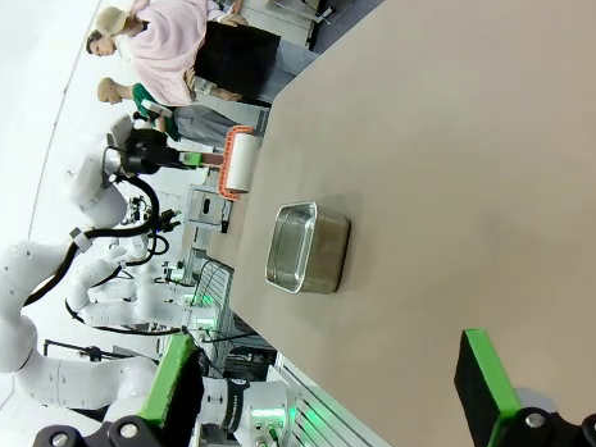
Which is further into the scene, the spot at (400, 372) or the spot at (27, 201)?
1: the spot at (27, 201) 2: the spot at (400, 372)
1
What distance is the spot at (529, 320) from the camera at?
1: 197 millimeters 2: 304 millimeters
2
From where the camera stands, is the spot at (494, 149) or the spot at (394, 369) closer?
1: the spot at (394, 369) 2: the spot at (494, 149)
2
